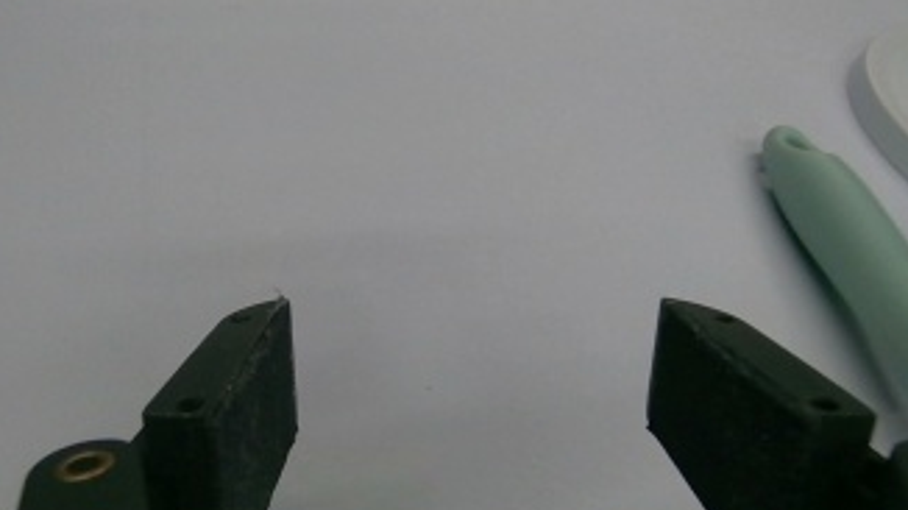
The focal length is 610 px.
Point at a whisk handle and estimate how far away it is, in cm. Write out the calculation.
Position in the image: (878, 271)
Opposite edges: (834, 292), (904, 237)
Size in pixels = √((904 - 834)² + (292 - 237)²) = 89 px
Real size ≈ 2.6 cm
Depth = focal length × real size / size in pixels = 610 × 2.6 / 89 = 17.8 cm
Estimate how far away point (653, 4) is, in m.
0.310
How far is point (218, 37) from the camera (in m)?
0.243
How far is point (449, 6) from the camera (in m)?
0.281
